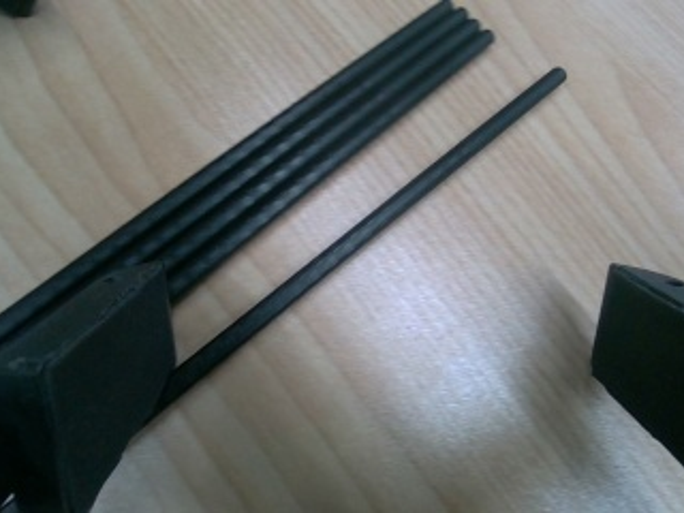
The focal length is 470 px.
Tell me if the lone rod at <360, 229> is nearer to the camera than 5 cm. no
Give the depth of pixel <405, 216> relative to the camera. 10.7 cm
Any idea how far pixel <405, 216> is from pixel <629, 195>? 5.5 cm
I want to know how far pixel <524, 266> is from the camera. 10.5 cm
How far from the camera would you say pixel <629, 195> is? 11.1 cm
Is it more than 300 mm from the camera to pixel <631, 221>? no
